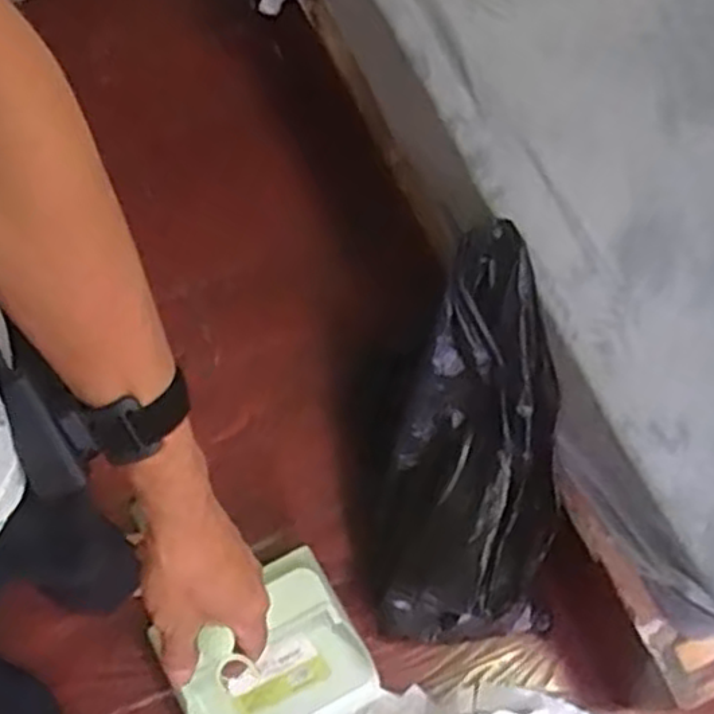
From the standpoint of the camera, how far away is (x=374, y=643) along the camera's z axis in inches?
50.70

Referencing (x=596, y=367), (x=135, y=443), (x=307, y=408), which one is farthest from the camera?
(x=307, y=408)

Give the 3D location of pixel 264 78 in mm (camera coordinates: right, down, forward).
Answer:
(-183, -525, 1742)

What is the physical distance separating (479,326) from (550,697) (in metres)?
0.57

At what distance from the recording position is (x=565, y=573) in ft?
4.38

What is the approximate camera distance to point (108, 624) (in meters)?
1.28

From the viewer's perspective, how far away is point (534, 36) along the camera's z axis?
1183 mm

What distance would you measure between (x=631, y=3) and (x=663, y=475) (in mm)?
621

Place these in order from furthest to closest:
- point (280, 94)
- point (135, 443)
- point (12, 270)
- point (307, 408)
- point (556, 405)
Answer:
point (280, 94)
point (307, 408)
point (556, 405)
point (135, 443)
point (12, 270)

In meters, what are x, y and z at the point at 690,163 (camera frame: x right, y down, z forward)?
(0.393, -0.224, 1.103)

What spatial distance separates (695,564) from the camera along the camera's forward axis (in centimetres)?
95.1

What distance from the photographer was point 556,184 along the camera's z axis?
1.09 metres

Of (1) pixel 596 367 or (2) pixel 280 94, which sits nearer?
(1) pixel 596 367

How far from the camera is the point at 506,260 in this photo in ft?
3.49

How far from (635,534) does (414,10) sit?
714mm

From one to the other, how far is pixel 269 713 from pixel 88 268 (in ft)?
3.25

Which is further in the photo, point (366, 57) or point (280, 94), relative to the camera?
point (280, 94)

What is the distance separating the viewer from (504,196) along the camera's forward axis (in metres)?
1.07

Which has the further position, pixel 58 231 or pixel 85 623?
pixel 85 623

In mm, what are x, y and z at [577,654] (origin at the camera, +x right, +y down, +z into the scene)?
(332, 453, 1306)

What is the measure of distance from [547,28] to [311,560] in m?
0.77

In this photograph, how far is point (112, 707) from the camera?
1229mm

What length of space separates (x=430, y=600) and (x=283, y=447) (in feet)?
1.36
